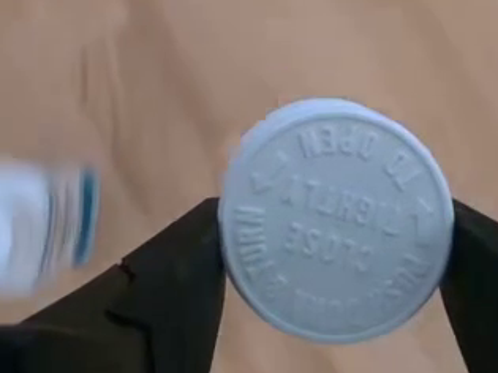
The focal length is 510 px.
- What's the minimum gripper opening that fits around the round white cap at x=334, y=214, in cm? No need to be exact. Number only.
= 4
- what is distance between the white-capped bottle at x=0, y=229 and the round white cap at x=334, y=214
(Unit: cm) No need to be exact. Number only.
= 15
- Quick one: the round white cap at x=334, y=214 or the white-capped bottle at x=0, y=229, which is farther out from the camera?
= white-capped bottle
